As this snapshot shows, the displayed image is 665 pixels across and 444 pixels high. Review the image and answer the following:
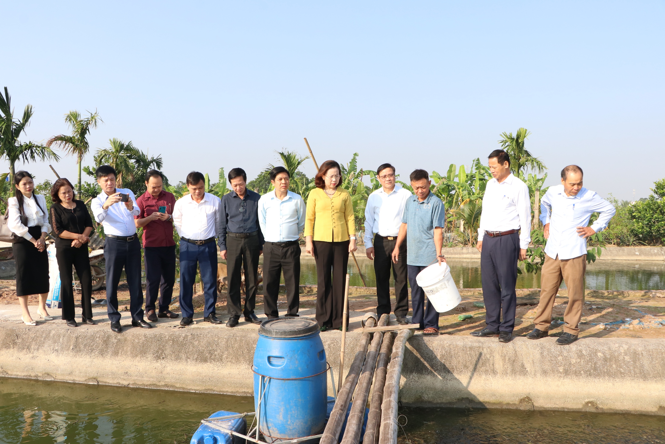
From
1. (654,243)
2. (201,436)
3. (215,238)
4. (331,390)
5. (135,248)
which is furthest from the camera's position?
(654,243)

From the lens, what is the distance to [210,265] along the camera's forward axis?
5.13m

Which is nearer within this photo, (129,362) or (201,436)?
(201,436)

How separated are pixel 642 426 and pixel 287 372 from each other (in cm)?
313

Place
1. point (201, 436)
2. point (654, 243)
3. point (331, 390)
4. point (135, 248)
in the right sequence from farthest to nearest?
point (654, 243)
point (135, 248)
point (331, 390)
point (201, 436)

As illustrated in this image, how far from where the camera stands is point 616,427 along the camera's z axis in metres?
3.79

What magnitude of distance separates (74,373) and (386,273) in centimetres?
359

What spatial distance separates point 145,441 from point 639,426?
13.5 feet

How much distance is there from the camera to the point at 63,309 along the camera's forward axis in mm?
5051

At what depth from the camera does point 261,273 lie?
8.43 metres

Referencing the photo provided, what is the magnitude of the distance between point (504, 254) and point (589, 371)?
4.22ft

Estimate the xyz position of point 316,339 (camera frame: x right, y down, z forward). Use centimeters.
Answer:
(-11, 83, 316)

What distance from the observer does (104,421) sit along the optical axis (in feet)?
12.8

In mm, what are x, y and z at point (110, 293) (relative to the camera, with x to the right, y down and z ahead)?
(-2412, 778, 4848)

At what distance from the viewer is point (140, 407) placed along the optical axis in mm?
4258

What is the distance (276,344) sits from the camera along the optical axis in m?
3.04

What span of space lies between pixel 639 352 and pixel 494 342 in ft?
4.13

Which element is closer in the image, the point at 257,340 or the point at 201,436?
the point at 201,436

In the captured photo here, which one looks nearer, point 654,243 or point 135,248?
point 135,248

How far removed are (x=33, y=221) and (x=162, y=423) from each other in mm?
2852

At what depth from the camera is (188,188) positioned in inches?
197

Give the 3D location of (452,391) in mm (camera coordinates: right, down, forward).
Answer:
(1155, 1623, 4293)

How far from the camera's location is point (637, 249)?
54.3 ft
